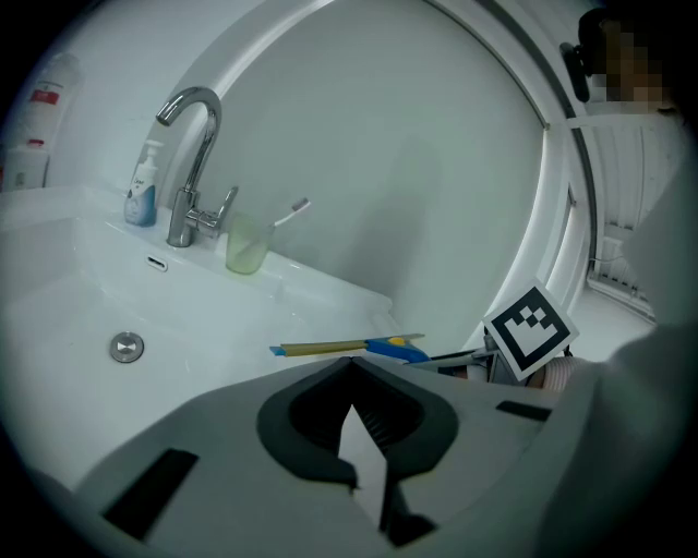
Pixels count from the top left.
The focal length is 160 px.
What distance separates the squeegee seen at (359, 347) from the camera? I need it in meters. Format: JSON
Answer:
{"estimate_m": 0.21}
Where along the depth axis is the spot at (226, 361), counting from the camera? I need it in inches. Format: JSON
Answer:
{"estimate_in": 9}
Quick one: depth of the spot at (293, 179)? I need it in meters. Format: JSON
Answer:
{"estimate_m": 0.41}
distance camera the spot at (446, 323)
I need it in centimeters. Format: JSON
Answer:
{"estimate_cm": 73}
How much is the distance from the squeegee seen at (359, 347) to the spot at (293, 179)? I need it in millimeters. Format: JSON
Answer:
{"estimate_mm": 456}
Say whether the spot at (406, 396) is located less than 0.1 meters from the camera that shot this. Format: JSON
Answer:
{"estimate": true}
